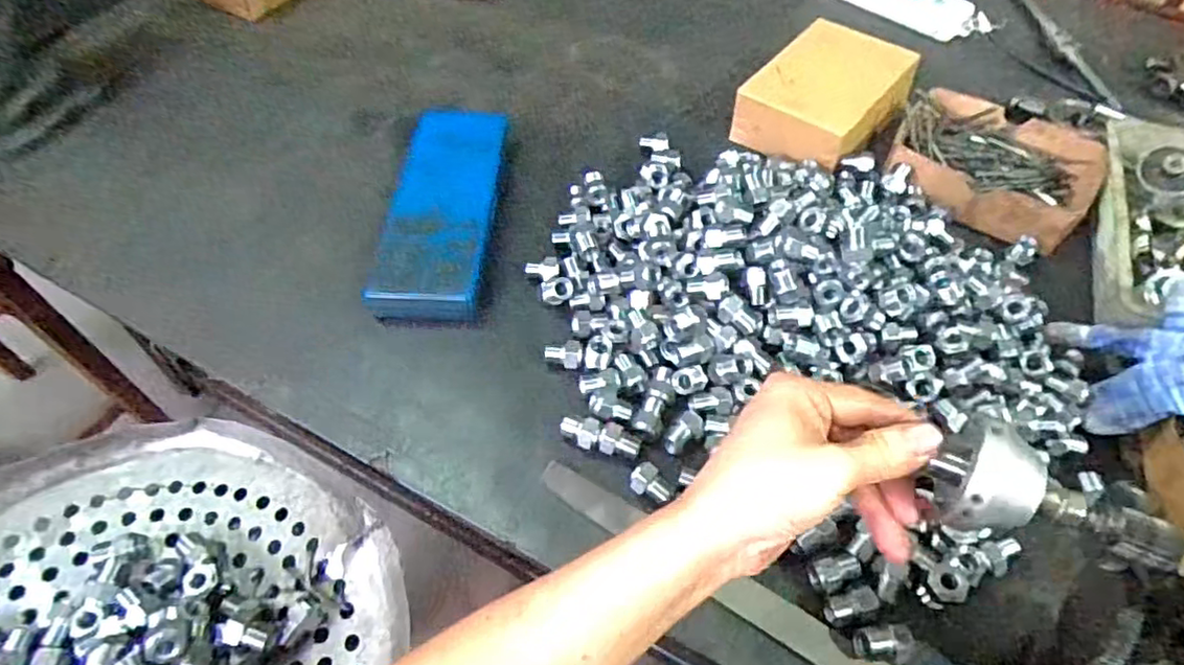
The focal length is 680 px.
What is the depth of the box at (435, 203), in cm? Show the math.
Edges: (457, 109), (416, 320)
True span ≈ 19.2 cm
Apparent span = sqrt((457 - 416)^2 + (320 - 109)^2) = 215 px
Distance = focal length * true span / apparent span = 680 * 19.2 / 215 = 60.7 cm
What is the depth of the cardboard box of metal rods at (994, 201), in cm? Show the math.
Edges: (895, 136), (1094, 203)
True span ≈ 20.1 cm
Apparent span = sqrt((1094 - 895)^2 + (203 - 136)^2) = 210 px
Distance = focal length * true span / apparent span = 680 * 20.1 / 210 = 65.1 cm
